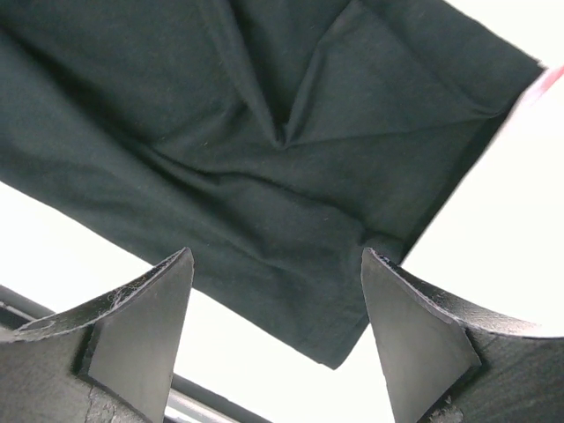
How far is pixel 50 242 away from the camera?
0.866ft

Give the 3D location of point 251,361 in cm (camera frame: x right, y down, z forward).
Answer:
(-2.4, 12.5, 28.8)

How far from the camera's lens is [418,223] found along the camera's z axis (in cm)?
24.0

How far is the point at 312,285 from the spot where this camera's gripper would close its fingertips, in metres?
0.112

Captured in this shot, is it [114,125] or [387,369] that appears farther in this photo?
[114,125]

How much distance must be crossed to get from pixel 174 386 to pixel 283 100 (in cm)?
25.8

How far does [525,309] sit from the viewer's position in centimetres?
23.7

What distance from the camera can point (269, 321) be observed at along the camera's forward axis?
0.864 ft

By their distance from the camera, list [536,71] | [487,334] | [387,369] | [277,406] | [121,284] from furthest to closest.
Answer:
1. [277,406]
2. [121,284]
3. [536,71]
4. [387,369]
5. [487,334]

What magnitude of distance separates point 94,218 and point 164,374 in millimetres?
177

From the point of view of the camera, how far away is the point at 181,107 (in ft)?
0.730

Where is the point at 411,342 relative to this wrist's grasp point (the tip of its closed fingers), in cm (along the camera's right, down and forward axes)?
(3.7, 1.4, -5.7)

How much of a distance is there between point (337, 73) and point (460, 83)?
77 mm

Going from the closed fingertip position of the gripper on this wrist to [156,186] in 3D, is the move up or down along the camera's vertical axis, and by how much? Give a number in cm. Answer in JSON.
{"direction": "up", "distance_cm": 3.8}

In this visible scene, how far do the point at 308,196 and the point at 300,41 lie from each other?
0.098 metres

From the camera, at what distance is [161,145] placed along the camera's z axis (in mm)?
226

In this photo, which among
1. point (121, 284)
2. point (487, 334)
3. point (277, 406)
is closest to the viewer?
point (487, 334)

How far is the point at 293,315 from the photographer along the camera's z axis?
0.259 m

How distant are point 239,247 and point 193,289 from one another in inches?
2.45

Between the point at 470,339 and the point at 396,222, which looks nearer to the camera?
the point at 470,339

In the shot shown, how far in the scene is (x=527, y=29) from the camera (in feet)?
0.671

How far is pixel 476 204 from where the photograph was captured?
20.9 cm

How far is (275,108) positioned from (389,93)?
73mm

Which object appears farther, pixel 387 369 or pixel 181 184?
pixel 181 184

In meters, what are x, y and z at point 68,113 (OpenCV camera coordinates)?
(-0.129, -0.060, 0.207)

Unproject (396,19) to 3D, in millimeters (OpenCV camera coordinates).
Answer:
(68, -113, 201)

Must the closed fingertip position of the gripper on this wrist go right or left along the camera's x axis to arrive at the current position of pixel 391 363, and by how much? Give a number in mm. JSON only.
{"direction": "right", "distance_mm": 37}
